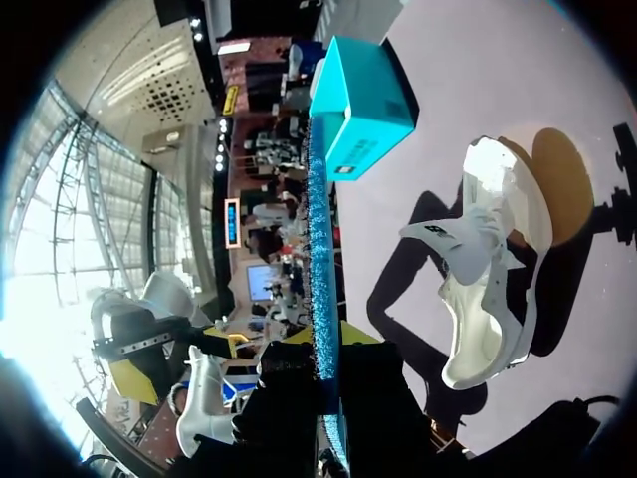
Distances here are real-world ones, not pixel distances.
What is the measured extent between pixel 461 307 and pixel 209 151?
6551 mm

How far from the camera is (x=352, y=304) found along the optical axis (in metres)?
0.832

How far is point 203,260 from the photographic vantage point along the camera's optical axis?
551.4 centimetres

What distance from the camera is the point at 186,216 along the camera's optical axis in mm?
5021

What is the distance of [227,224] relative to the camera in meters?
5.609

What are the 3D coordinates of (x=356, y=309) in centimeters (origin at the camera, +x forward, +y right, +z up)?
(78.8, 9.5, -25.0)

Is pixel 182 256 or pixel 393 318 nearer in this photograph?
pixel 393 318

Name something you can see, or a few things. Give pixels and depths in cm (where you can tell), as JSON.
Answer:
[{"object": "shoe", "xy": [493, 289], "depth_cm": 14.1}, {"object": "insole", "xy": [323, 289]}]

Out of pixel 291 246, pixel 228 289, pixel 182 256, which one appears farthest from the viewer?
pixel 228 289

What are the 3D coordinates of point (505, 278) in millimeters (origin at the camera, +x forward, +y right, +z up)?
(139, 155, -30)

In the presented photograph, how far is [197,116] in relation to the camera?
4.286m

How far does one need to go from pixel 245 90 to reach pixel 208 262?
509.4 centimetres

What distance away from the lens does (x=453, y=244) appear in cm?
13.0

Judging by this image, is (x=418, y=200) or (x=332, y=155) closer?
(x=418, y=200)

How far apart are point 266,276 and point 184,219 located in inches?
119.35

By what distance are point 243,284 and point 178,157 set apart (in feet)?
14.298

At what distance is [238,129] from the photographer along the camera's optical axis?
4660 millimetres

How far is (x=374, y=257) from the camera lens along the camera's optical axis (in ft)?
2.014
